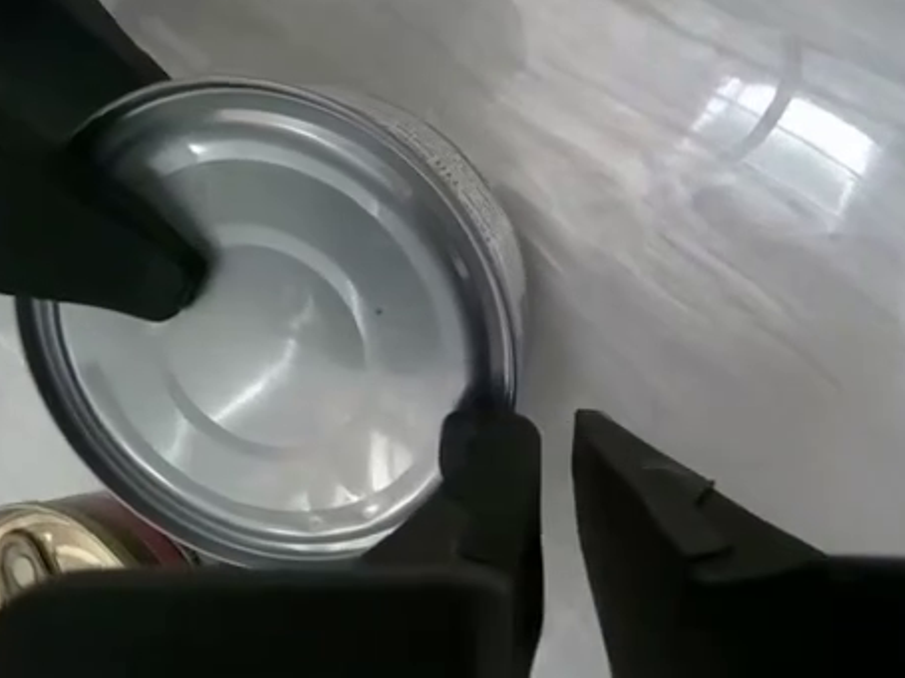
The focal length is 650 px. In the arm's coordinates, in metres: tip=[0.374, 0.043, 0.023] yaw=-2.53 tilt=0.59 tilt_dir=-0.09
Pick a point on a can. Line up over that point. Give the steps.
Can: pixel (30, 541)
Going straight down, the gripper lands at: (592, 419)
Error right in the picture ≈ -0.106 m
Error up in the picture ≈ -0.027 m
Picture right, in the arm's axes = (cos(yaw), sin(yaw)) = (cos(-2.53), sin(-2.53)) = (-0.819, -0.574)
Picture up, in the arm's axes = (-sin(yaw), cos(yaw)) = (0.574, -0.819)
Move = error right · picture right + error up · picture up = -0.106 · (-0.819, -0.574) + (-0.027) · (0.574, -0.819) = (0.071, 0.083) m
New position = tip + move = (0.374, 0.043) + (0.071, 0.083) = (0.445, 0.126) m
Length of the move = √(0.071² + 0.083²) = 0.109 m
Lined up before moving (within 0.02 m)? 0.109 ≥ 0.02, so no
